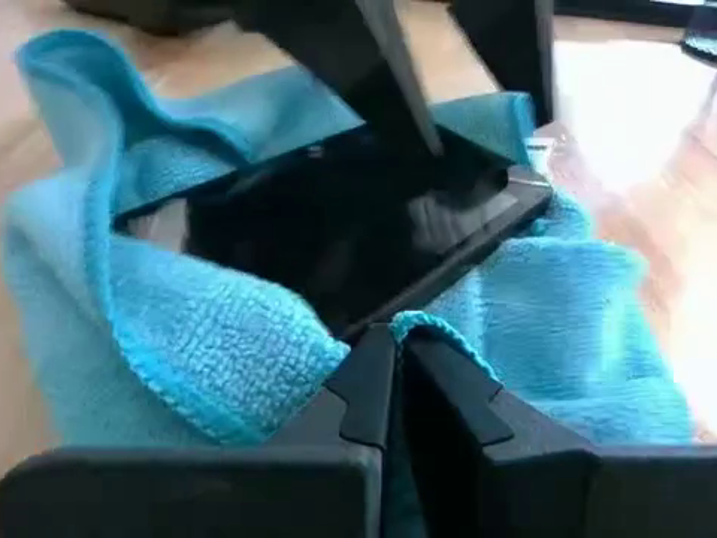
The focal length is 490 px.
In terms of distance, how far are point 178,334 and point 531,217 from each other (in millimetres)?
103

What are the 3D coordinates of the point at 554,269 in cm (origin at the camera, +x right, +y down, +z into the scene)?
(5.3, 0.0, 12.9)

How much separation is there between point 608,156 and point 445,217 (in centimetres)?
13.8

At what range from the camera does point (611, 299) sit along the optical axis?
12.7cm

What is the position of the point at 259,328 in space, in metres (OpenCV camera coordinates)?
(-0.020, 0.012, 0.097)

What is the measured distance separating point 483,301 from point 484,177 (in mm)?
48

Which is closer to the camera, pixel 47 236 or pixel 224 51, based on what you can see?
pixel 47 236

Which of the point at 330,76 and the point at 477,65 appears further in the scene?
the point at 477,65

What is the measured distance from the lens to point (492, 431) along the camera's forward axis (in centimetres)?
6.1

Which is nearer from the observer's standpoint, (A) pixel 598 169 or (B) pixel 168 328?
(B) pixel 168 328

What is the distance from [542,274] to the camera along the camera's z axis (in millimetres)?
129

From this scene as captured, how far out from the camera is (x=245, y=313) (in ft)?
0.326

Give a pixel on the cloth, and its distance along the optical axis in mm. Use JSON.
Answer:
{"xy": [520, 329], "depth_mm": 121}

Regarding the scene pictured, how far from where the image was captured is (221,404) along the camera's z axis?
9.2cm

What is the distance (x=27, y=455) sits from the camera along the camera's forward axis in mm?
102

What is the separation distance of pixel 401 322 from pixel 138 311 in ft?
0.184

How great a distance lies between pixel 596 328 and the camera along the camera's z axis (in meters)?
0.121

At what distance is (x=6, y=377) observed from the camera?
4.55 inches
